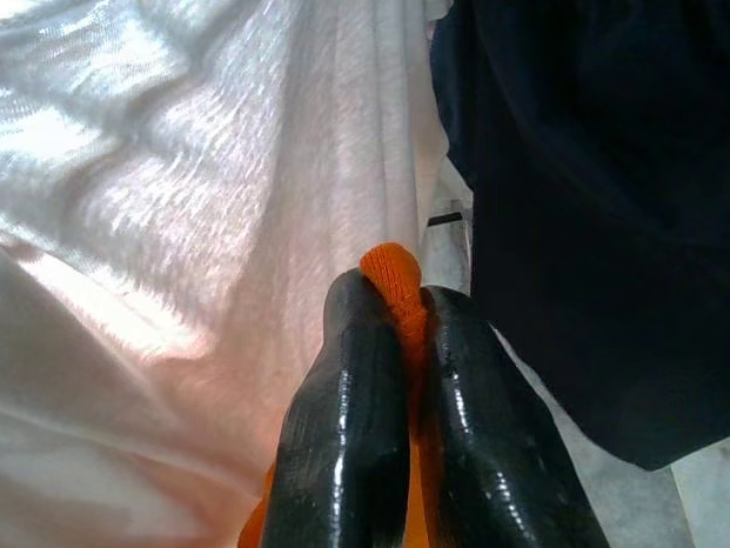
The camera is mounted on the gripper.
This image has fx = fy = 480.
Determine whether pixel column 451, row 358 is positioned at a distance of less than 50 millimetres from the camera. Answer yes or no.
No
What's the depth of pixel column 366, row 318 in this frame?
72 millimetres
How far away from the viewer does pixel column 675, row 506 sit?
748 millimetres
